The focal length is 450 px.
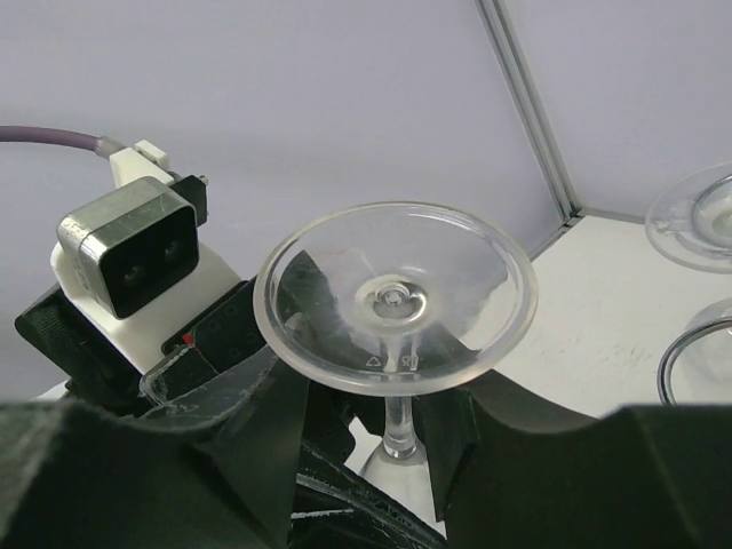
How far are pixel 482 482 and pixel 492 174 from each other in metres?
0.810

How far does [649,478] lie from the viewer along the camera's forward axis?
0.033 m

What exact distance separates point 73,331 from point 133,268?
88 millimetres

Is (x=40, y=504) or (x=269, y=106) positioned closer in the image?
(x=40, y=504)

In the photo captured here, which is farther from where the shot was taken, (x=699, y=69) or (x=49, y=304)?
(x=699, y=69)

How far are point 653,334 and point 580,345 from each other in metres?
0.088

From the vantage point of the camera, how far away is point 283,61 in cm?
62.2

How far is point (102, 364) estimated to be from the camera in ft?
0.716

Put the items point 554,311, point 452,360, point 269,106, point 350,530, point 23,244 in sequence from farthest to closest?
point 554,311 → point 269,106 → point 23,244 → point 350,530 → point 452,360

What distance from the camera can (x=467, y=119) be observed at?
2.508ft

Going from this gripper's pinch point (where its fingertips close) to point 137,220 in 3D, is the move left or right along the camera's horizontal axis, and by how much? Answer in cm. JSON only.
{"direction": "left", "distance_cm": 7.6}

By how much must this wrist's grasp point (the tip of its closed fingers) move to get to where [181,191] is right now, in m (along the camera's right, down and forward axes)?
(-0.071, -0.051, 0.023)

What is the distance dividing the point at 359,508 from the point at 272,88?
60.4 centimetres

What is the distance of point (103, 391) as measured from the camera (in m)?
0.221

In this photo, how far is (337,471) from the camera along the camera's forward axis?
0.160 metres

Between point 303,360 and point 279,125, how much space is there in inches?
24.11

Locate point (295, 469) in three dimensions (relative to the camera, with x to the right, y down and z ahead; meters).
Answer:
(-0.019, 0.050, 0.116)

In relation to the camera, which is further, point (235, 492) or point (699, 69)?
point (699, 69)

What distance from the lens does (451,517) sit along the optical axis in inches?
3.49

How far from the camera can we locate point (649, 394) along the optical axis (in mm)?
501

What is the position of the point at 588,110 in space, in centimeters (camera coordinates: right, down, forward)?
(35.3, -26.7, 70.5)

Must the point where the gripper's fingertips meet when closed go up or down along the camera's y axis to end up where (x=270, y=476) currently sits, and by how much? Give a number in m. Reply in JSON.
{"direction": "down", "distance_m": 0.021}

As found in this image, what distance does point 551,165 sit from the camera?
2.746ft

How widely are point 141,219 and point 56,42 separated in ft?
1.724

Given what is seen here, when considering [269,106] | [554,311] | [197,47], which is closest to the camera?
[197,47]

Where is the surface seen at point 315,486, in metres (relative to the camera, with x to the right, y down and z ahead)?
(-0.019, 0.076, 0.162)

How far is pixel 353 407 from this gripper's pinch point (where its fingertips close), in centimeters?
8.1
